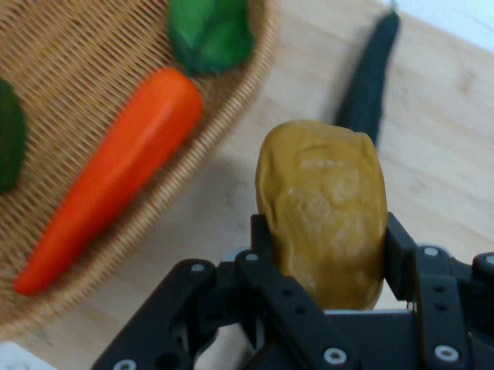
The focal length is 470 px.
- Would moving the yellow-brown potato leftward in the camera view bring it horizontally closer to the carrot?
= yes
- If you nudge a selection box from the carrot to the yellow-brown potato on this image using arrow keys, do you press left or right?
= right
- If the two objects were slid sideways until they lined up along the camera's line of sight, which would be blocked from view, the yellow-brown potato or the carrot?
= the carrot
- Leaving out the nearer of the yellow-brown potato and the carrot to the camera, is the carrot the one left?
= yes
